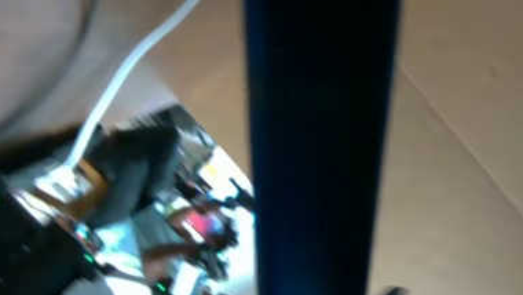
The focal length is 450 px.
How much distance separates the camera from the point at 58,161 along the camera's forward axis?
23.63 inches

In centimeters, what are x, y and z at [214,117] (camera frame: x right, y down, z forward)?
(-10.2, -6.4, 101.5)

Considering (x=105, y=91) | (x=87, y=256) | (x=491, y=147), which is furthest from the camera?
(x=491, y=147)

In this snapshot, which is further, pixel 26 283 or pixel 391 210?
pixel 391 210

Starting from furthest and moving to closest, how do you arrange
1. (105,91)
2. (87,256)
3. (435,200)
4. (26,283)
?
(435,200)
(105,91)
(87,256)
(26,283)

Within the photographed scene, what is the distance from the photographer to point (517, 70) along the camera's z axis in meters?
0.769

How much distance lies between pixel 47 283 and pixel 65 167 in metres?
0.183

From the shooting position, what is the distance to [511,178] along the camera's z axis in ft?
2.674

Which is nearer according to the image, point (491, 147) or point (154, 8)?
point (154, 8)

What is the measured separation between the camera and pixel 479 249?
86.9 cm

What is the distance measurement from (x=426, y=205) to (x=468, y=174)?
10.4cm

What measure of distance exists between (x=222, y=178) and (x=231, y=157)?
1.694 meters

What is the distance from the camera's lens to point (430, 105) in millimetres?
843

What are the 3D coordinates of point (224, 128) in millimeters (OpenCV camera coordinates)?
(-78, -40, 1010)

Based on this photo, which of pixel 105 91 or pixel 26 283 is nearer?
pixel 26 283

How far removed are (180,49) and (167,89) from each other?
0.515 ft

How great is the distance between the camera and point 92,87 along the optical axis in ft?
1.868

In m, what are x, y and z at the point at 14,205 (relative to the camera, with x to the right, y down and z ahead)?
(-0.269, 0.064, 0.516)

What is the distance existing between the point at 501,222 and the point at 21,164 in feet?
2.689

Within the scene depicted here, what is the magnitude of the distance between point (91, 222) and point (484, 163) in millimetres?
1490

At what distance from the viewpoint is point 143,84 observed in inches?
27.83

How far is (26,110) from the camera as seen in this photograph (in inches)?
19.25

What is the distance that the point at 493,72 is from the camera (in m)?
0.784
